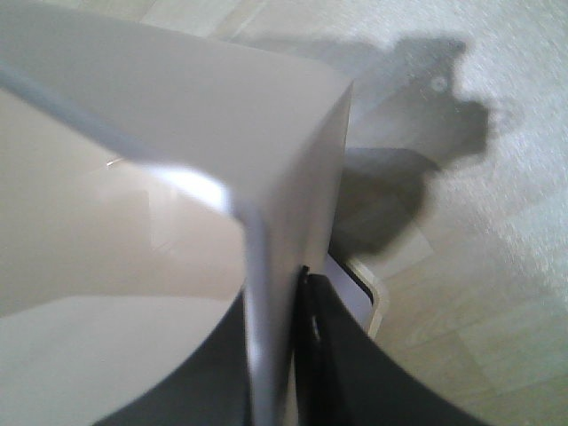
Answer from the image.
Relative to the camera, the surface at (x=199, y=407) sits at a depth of 6 cm.
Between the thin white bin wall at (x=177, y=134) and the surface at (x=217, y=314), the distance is 33 cm.
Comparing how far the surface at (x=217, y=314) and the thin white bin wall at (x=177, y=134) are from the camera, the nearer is the thin white bin wall at (x=177, y=134).
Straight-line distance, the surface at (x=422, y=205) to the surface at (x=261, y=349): 66 cm.
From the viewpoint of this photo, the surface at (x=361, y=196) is 67 cm away.
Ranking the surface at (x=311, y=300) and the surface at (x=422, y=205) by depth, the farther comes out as the surface at (x=422, y=205).
